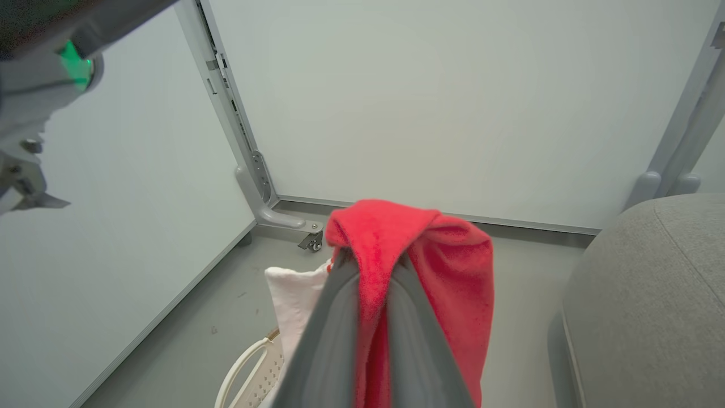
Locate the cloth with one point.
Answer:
(447, 272)

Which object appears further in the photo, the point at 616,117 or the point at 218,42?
the point at 218,42

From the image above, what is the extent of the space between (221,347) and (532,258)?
29.43 inches

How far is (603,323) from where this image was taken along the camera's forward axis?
32.3cm

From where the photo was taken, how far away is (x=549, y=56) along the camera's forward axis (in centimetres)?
47.9

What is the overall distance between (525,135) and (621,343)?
409 millimetres

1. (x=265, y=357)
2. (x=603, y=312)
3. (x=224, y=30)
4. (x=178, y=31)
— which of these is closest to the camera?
(x=603, y=312)

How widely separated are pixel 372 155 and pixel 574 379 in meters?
0.573

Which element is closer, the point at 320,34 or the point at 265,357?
the point at 265,357

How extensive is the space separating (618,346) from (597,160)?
40.6 cm

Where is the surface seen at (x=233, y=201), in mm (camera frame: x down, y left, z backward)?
(-5, 336, -722)

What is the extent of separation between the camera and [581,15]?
0.434 metres

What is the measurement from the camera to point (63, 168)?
400 millimetres

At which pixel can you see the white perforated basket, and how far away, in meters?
(252,377), 0.403 meters

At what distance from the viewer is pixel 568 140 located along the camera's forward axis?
1.786ft

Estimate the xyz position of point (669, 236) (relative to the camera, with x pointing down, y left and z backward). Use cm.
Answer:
(3.6, -33.1, -28.3)

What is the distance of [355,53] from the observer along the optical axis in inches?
23.03

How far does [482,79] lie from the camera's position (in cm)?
53.5

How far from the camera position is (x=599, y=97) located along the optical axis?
1.600 ft
